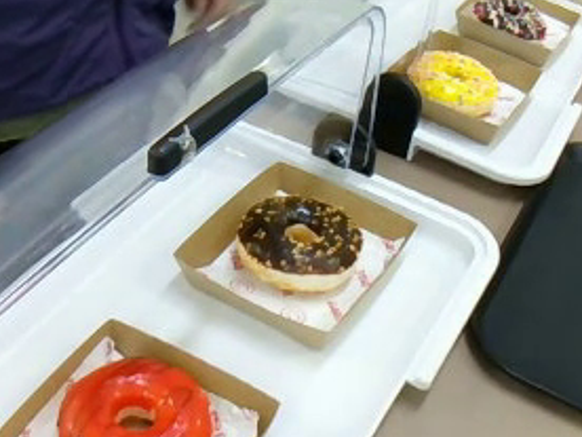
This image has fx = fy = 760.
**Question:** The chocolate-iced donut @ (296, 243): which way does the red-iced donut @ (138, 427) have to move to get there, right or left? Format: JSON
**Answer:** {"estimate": "right"}

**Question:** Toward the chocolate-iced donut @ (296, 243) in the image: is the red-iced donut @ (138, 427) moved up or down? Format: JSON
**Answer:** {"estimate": "up"}

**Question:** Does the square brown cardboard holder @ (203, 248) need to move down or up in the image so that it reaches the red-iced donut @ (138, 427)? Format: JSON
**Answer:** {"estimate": "down"}

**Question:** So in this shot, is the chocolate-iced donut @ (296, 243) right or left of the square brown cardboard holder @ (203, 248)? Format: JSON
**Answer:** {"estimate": "right"}

